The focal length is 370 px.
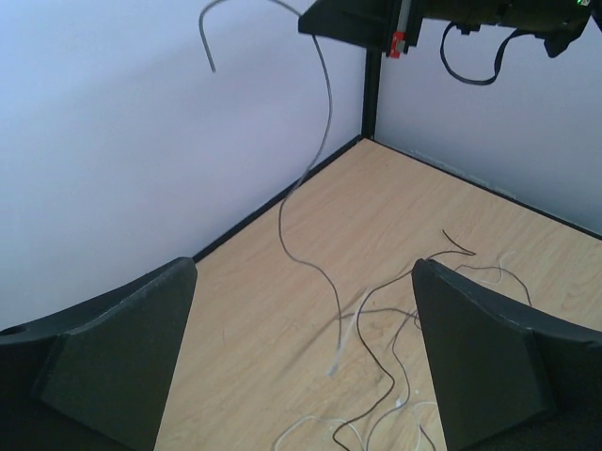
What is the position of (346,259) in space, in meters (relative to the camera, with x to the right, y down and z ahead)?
(0.091, 0.067, 0.743)

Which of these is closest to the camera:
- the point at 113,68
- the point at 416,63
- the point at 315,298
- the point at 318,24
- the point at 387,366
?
the point at 318,24

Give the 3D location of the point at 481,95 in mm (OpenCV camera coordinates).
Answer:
(398, -291, 810)

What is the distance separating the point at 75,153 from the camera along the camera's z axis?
20.58 inches

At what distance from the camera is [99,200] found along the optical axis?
0.581 m

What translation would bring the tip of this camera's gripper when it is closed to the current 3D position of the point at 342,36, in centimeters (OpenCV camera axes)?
(4.1, -17.9, 16.0)

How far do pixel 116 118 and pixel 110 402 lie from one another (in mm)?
550

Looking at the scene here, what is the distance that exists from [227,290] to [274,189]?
0.293 metres

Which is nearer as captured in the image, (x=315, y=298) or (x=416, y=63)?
(x=315, y=298)

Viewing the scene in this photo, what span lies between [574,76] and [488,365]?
807 millimetres

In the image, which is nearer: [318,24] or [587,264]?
[318,24]

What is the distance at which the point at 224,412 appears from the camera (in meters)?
0.557

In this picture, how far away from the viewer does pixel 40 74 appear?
17.76 inches

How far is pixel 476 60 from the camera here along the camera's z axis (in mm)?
773

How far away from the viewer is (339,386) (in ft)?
1.879

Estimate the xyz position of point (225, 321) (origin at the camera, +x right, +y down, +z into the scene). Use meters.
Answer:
(-0.138, 0.173, 0.665)

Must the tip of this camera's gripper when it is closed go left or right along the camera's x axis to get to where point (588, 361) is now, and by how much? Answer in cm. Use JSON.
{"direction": "right", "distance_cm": 5.1}

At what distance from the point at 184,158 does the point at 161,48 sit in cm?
18.7

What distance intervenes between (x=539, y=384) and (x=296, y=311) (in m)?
0.617

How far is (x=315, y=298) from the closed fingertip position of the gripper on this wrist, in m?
0.549

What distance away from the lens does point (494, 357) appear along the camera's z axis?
0.274ft

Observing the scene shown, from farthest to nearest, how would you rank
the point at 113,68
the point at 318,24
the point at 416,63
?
the point at 416,63
the point at 113,68
the point at 318,24

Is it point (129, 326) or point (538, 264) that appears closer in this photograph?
point (129, 326)

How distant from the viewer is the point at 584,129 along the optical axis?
709 mm

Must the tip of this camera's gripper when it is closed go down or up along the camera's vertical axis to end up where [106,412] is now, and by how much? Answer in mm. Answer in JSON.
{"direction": "down", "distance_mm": 25}

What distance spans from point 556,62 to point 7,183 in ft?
3.011

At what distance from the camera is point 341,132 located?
1002 millimetres
